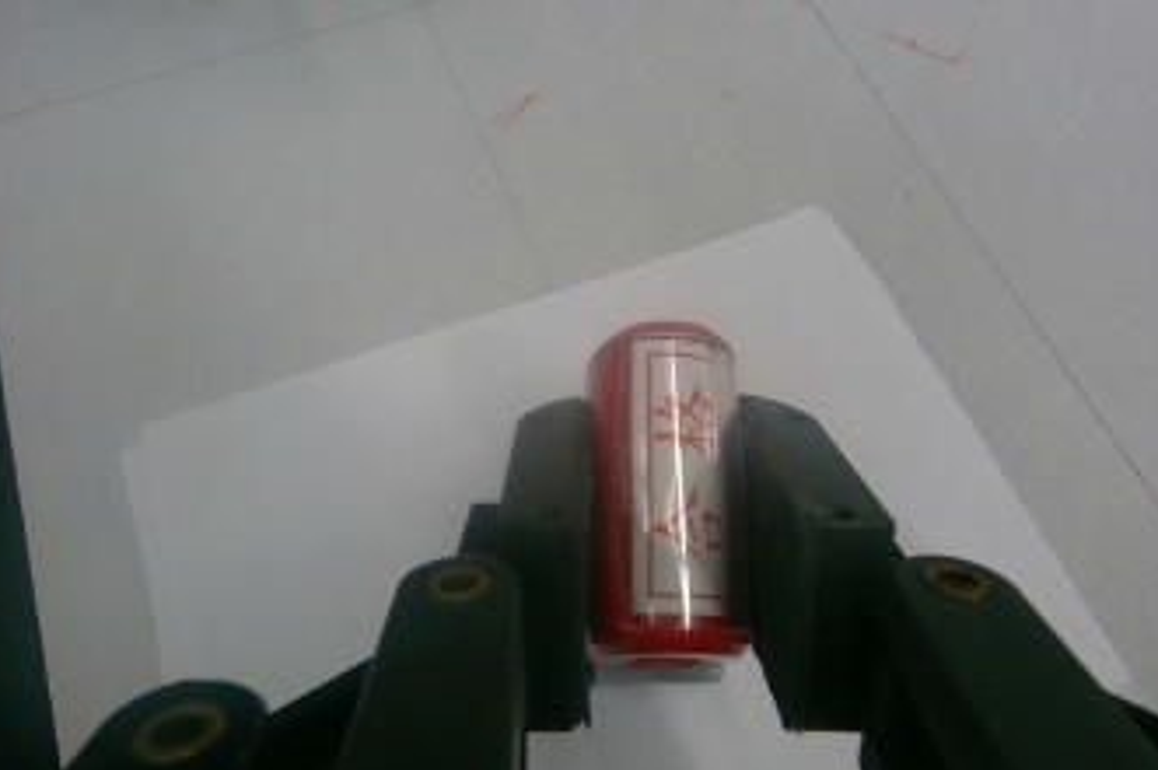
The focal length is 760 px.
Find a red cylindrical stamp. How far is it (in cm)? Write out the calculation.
Pixel: (662, 397)
Edge pixels: (665, 323), (670, 666)
Size in pixels = √((670 − 665)² + (666 − 323)²) = 343 px
Physical size ≈ 4.3 cm
Depth = focal length × physical size ÷ size in pixels = 760 × 4.3 ÷ 343 = 9.5 cm
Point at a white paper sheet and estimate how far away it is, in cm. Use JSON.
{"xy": [302, 484], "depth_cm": 13.9}
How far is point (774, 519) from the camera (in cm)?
8.3
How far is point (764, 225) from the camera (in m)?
0.163
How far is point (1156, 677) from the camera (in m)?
0.134
